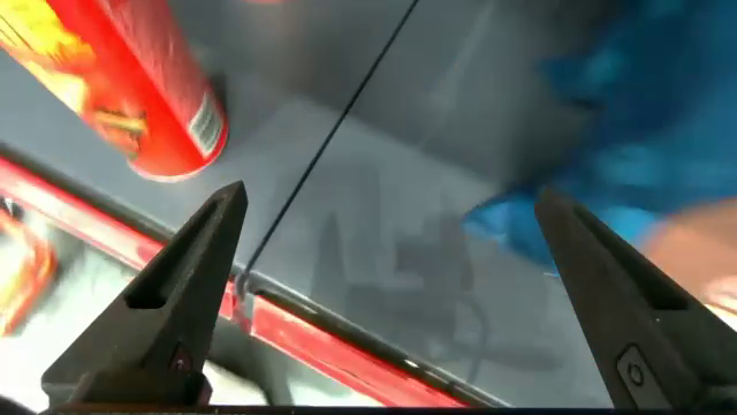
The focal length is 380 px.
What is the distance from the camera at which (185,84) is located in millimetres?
185

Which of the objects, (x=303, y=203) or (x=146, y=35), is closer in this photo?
(x=146, y=35)

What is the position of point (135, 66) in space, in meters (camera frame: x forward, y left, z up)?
(0.153, 0.095, 0.057)

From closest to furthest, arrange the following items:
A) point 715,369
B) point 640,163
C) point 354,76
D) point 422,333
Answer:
point 715,369, point 640,163, point 422,333, point 354,76

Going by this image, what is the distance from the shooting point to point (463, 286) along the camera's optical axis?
21.6 centimetres

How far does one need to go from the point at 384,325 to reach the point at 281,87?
172 millimetres

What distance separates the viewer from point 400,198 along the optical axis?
0.770 ft

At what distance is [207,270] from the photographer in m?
0.090

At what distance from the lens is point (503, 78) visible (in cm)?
27.8

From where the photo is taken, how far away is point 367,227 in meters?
0.226

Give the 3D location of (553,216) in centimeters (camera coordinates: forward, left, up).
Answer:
(10.9, -5.4, -0.3)

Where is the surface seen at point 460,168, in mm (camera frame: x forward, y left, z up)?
(247, -60, 24)

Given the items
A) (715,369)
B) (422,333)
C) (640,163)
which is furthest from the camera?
(422,333)

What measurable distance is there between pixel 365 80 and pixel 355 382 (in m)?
0.197

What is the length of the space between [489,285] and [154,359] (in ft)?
0.612

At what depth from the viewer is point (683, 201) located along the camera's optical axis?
5.21 inches

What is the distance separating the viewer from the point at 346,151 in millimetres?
245

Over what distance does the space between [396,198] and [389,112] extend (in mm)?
65

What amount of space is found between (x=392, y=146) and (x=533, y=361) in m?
0.150

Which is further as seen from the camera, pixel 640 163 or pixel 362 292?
pixel 362 292

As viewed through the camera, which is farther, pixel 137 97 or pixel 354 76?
pixel 354 76

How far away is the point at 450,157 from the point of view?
0.249 meters
